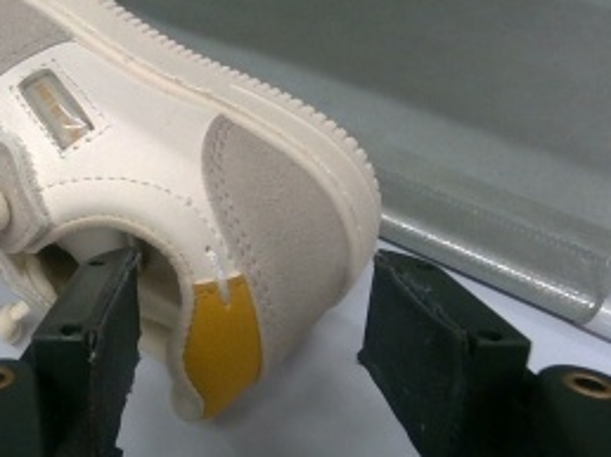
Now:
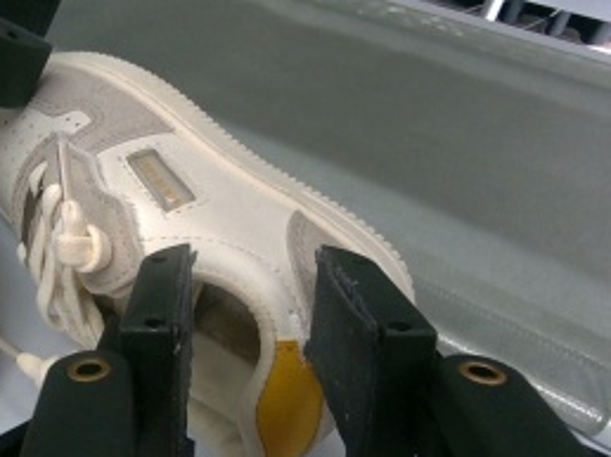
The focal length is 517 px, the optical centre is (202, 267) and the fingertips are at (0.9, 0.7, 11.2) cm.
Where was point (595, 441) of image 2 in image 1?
[589, 331]
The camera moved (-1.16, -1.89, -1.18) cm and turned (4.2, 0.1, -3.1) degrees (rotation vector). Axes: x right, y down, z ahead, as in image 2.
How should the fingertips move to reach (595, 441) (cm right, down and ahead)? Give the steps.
In image 1: (589, 331)
Lens distortion: small
Without the rotation = (589, 331) rotated by (-4.2, -0.1, 3.1) degrees = (588, 391)
Disparity in y = 391 − 441 = -50 px
Pixels from centre = 391 − 267 = 124 px
Depth = (focal length × move down − pixels from centre × move ahead) ÷ disparity = (517 × (-1.89) − 124 × (-1.18)) ÷ (-50) = (-977.13 − (-146.32)) ÷ (-50) = -830.81 ÷ (-50) = 16.6 cm
Right of the camera ≈ 12.8 cm
Down from the camera ≈ 5.7 cm
From the fingertips = (right, down, depth) − fingertips = (12.8, 5.7, 16.6) − (0.9, 0.7, 11.2) = (11.9, 5.0, 5.4) cm
Between the fingers? no
